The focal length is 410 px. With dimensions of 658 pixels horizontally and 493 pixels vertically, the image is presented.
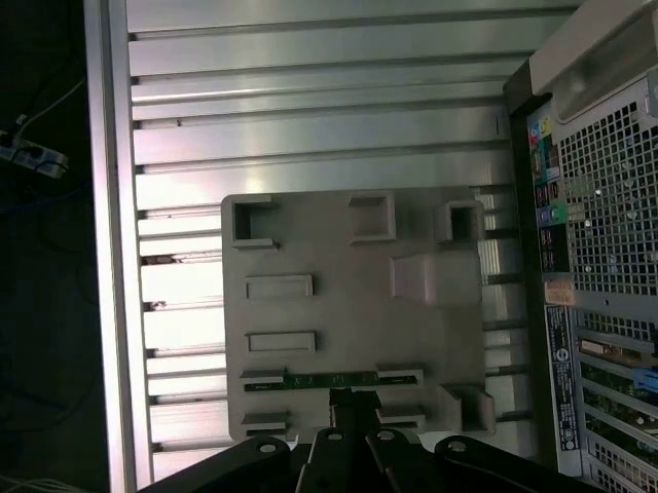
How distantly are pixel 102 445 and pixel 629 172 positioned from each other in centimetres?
133.9

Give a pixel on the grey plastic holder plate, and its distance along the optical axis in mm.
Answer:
(308, 221), 343 mm

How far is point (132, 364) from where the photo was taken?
0.343 m

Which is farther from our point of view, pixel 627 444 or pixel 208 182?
pixel 208 182

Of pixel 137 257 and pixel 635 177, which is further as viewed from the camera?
pixel 137 257

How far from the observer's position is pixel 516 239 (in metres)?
0.353

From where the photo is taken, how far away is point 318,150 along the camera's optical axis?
0.353 m

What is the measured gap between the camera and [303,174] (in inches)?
13.86

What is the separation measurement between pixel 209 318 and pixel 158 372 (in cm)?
6.3

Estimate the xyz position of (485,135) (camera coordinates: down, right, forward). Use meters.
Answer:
(-0.103, 0.139, 0.357)

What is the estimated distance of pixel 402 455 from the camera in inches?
4.19

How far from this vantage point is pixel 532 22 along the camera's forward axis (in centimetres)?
36.0

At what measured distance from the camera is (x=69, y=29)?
1173mm

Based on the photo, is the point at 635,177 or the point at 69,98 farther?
the point at 69,98

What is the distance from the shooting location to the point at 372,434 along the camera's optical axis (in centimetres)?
11.9

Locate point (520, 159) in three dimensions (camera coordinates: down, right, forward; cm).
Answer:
(-7.7, 16.1, 33.7)

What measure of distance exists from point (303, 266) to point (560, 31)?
9.66 inches

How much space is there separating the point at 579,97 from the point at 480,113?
3.53 inches
